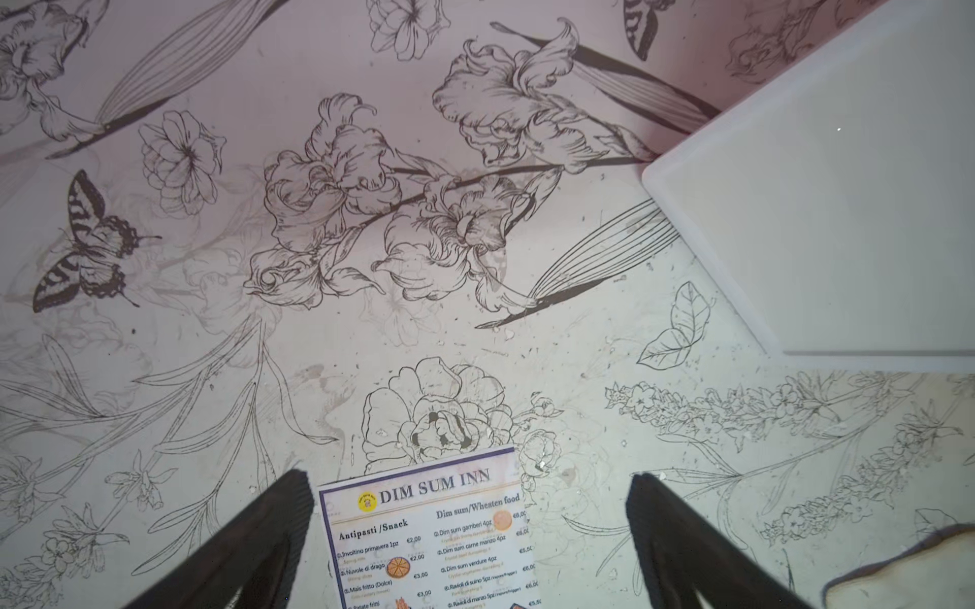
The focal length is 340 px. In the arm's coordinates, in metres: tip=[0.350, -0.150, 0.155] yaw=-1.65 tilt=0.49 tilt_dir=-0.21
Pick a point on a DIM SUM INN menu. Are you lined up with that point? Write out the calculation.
DIM SUM INN menu: pixel (432, 538)
Where the gripper would land: (457, 379)
Error right in the picture ≈ -0.018 m
Error up in the picture ≈ -0.106 m
Picture right, in the arm's axes = (cos(yaw), sin(yaw)) = (cos(-1.65), sin(-1.65)) = (-0.079, -0.997)
Picture up, in the arm's axes = (-sin(yaw), cos(yaw)) = (0.997, -0.079)
Move = error right * picture right + error up * picture up = -0.018 * (-0.079, -0.997) + (-0.106) * (0.997, -0.079) = (-0.104, 0.026) m
Goal = tip + move = (0.350, -0.150) + (-0.104, 0.026) = (0.246, -0.124) m
Distance to move = sqrt((-0.104)^2 + 0.026^2) = 0.107 m
Lined up (within 0.02 m)? 0.107 >= 0.02, so no
